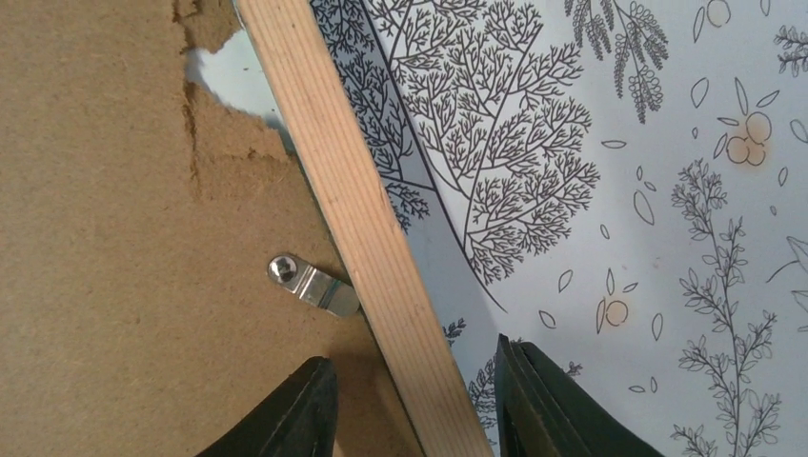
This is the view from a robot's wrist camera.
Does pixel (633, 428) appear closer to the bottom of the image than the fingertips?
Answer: Yes.
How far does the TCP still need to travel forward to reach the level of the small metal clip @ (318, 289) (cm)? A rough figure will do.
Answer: Roughly 1 centimetre.
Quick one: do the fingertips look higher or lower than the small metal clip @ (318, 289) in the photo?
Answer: In the photo, the fingertips appear lower than the small metal clip @ (318, 289).
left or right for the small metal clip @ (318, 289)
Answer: Left.
